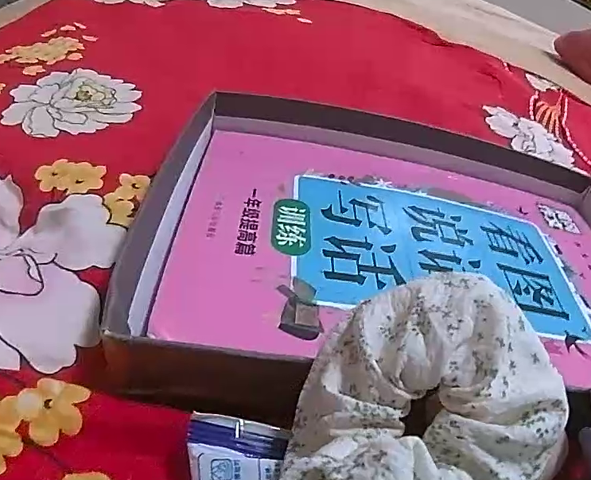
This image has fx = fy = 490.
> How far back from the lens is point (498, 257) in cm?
26.5
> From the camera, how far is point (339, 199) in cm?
28.3
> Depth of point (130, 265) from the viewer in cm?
17.6
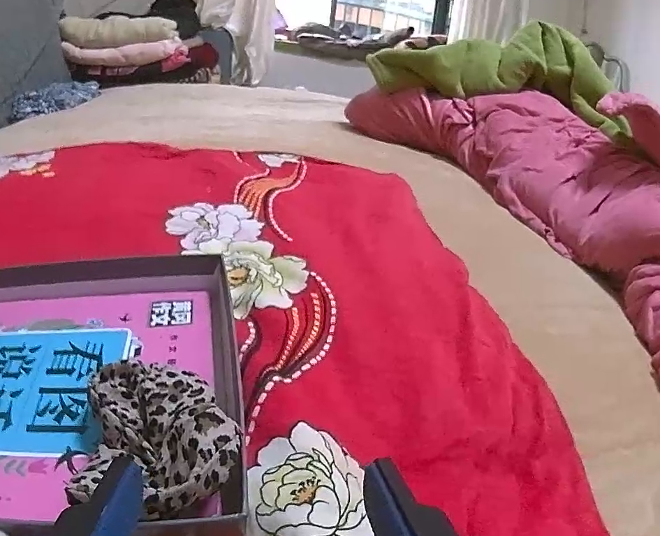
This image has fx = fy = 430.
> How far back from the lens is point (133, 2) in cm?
204.9
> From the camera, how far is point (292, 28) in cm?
280.7
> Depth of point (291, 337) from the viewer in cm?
29.1
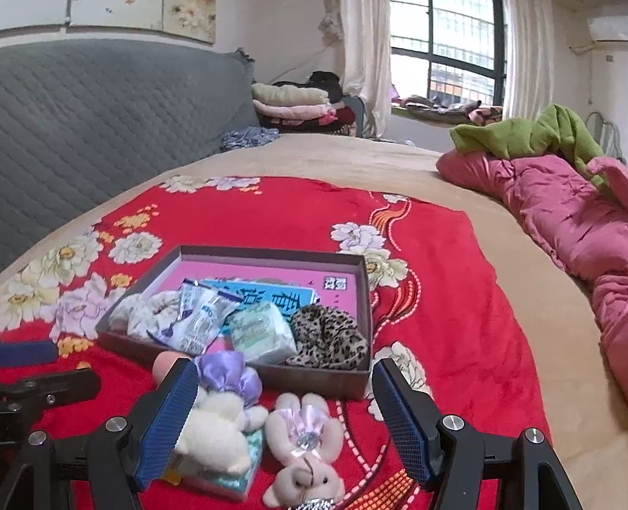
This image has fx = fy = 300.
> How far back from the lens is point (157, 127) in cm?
93.7
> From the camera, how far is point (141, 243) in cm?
49.0
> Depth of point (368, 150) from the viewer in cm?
140.3
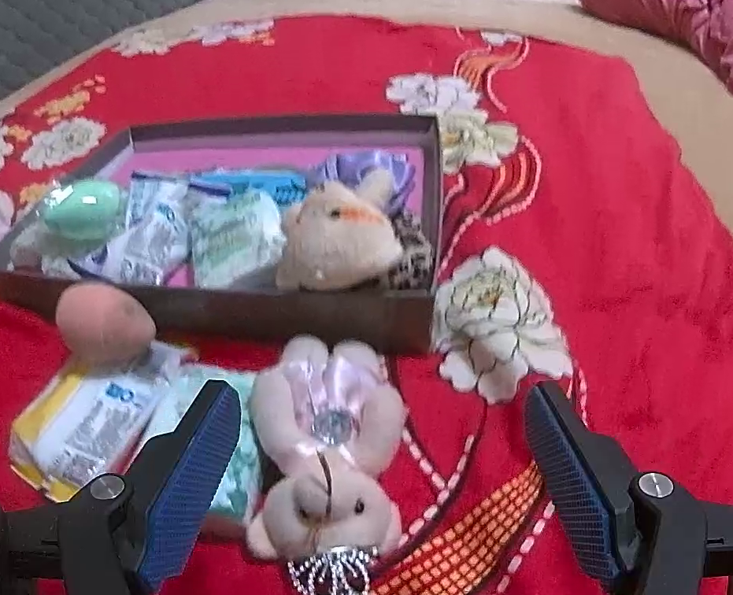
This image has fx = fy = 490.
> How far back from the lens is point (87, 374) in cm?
22.6
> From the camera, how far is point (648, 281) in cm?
26.9
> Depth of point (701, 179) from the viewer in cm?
37.3
